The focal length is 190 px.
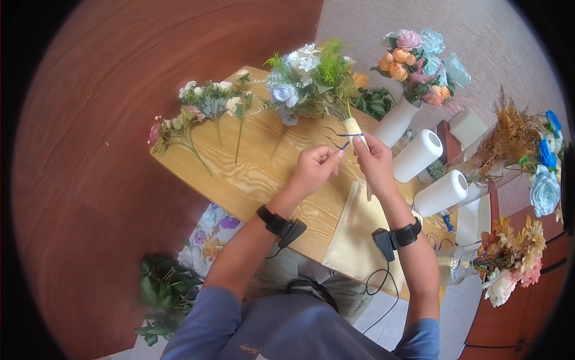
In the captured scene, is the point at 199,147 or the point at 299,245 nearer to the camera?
the point at 299,245

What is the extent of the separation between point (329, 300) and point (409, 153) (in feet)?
1.751

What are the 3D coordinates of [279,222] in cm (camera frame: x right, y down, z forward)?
(-2.9, 6.6, 35.0)

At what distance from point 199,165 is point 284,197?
0.321m

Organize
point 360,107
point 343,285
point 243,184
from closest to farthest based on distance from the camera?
point 243,184, point 343,285, point 360,107

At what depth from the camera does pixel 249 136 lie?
0.564 m

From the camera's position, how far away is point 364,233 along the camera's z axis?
18.57 inches

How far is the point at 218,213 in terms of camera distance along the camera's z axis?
3.749 ft

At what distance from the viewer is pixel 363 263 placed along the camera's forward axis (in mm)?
441

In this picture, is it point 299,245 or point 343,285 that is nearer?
point 299,245

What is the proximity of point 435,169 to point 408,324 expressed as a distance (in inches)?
20.56

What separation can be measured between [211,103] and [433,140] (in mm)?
717

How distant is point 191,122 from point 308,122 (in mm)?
410

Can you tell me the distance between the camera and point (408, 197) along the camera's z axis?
1.822 ft

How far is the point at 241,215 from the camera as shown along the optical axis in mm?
461

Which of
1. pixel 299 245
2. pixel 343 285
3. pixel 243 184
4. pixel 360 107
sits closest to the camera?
pixel 299 245

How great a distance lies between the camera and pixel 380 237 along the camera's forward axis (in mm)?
318

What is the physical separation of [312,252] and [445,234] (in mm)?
541

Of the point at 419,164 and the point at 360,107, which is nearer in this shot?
the point at 419,164

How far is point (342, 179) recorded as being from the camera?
1.765 feet

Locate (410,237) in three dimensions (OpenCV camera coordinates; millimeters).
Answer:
(214, 91, 286)

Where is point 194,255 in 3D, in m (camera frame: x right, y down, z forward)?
(-0.643, 0.429, 1.004)

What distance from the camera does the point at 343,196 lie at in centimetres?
52.3
